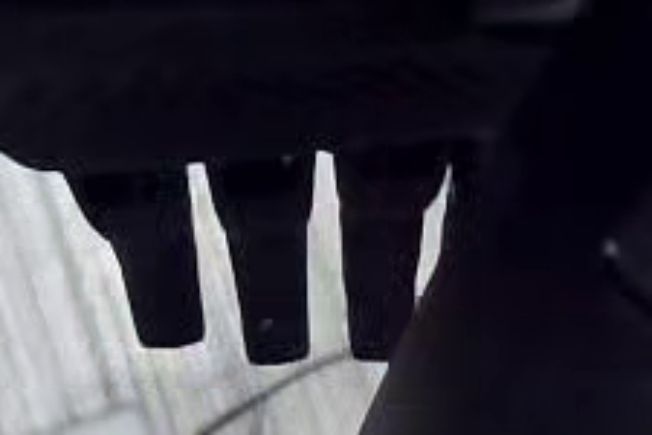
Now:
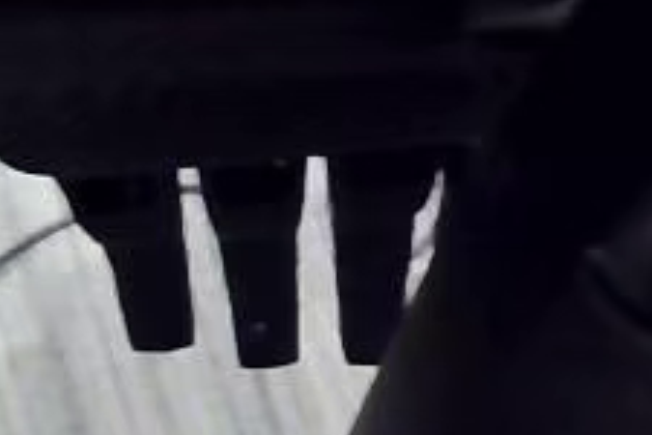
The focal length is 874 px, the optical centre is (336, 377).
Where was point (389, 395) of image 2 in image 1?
on the gripper
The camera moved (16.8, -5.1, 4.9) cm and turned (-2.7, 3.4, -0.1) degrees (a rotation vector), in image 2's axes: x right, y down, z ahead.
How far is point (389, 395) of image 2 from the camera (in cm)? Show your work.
In image 1: it moves with the camera, so can't triangulate
Estimated depth ≈ 6.2 cm
